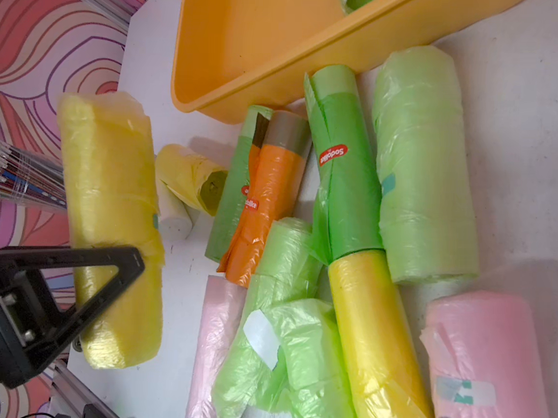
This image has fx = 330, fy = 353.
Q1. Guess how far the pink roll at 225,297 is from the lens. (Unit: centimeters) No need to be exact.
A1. 30

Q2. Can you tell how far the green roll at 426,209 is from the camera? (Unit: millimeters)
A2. 190

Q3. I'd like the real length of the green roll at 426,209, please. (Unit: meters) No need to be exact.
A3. 0.14

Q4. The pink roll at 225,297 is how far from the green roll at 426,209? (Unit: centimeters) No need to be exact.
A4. 19

